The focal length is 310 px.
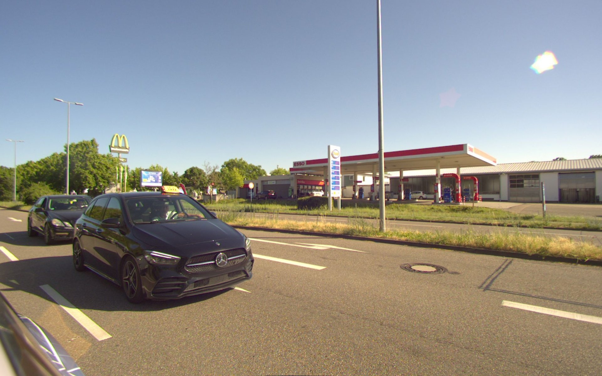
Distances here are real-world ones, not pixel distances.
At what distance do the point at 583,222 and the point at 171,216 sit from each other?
20332 mm

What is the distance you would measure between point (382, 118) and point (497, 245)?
4.65m

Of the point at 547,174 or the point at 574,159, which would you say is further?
the point at 574,159

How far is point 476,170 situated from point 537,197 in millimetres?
9940

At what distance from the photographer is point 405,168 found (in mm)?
46926

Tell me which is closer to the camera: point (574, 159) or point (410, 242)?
point (410, 242)

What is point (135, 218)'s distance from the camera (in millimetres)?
5689

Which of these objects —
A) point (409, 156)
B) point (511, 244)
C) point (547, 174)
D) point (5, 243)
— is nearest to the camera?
point (511, 244)

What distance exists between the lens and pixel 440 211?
28596mm

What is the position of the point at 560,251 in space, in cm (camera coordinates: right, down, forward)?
(559, 134, 662)

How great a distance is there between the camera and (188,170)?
73.0m

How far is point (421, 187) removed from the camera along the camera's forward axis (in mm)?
56591

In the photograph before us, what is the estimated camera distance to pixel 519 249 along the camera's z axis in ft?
23.2

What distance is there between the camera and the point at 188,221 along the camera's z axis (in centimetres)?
516

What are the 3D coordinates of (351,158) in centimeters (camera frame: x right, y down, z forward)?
(688, -350, 3946)

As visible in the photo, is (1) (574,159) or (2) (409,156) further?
(1) (574,159)

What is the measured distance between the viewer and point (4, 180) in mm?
52918

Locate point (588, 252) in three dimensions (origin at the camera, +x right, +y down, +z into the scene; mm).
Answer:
(5964, 1302, 6386)

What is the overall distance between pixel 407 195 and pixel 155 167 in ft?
178

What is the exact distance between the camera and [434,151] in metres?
32.8

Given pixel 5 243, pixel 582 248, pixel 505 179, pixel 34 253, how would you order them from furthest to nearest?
1. pixel 505 179
2. pixel 5 243
3. pixel 34 253
4. pixel 582 248

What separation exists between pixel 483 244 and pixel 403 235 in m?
2.12

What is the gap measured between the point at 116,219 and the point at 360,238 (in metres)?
6.56
